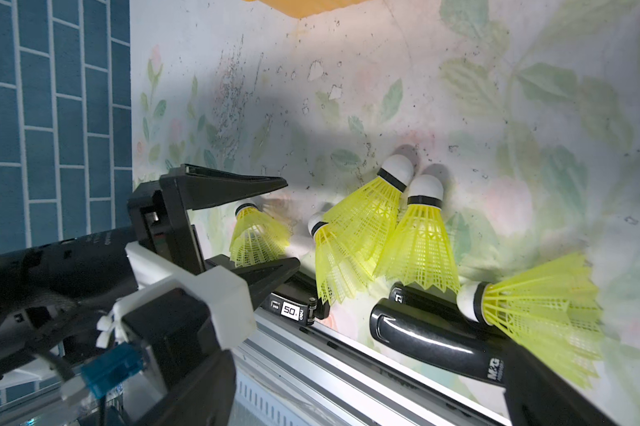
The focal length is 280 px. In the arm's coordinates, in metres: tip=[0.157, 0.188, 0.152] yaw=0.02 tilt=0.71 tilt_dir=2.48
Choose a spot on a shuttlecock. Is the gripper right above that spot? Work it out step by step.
Shuttlecock: at (415, 259)
Where the gripper would land: (457, 270)
Offset right in the picture ≈ -0.027 m
Offset up in the picture ≈ 0.006 m
Picture right, in the arm's axes = (cos(yaw), sin(yaw)) = (cos(0.02), sin(0.02)) = (1.000, 0.020)
Picture up, in the arm's axes = (-sin(yaw), cos(yaw)) = (-0.020, 1.000)
Move = offset right * picture right + offset up * picture up = -0.027 * (1.000, 0.020) + 0.006 * (-0.020, 1.000) = (-0.027, 0.005) m
Goal = tip + move = (0.157, 0.188) + (-0.027, 0.005) = (0.130, 0.193) m
Distance to move = sqrt((-0.027)^2 + 0.005^2) = 0.027 m
Lined up (within 0.02 m)? 0.027 >= 0.02, so no
